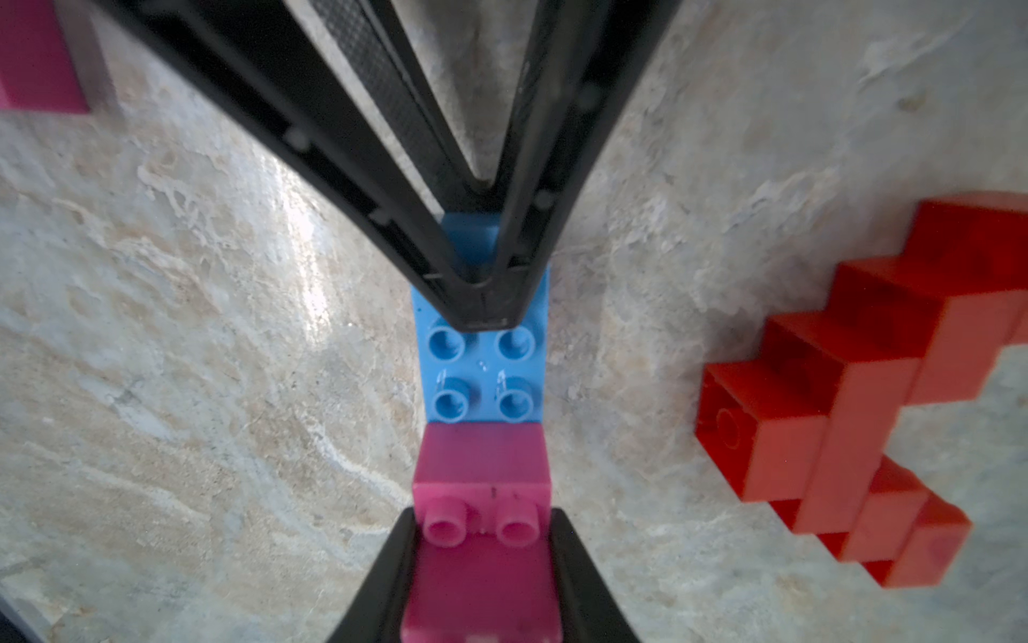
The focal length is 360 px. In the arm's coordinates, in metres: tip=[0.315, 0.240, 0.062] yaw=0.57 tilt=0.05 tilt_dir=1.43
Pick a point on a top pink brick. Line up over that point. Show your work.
Top pink brick: at (481, 590)
Where the gripper would land: (490, 403)
Offset right in the picture: about -0.003 m
Offset up in the picture: about 0.006 m (as if seen from straight overhead; perspective puts the point's pixel below the landing spot)
Picture right, in the arm's axes = (cos(yaw), sin(yaw)) = (cos(0.57), sin(0.57)) = (0.842, 0.540)
Picture up, in the arm's axes = (-sin(yaw), cos(yaw)) = (-0.540, 0.842)
Move = offset right * picture right + offset up * picture up = -0.003 * (0.842, 0.540) + 0.006 * (-0.540, 0.842) = (-0.006, 0.003) m
New position = tip + move = (0.315, 0.240) + (-0.006, 0.003) = (0.309, 0.243) m
Length of the move = sqrt((-0.006)^2 + 0.003^2) = 0.007 m
Already lined up (within 0.02 m)? 0.007 < 0.02, so yes
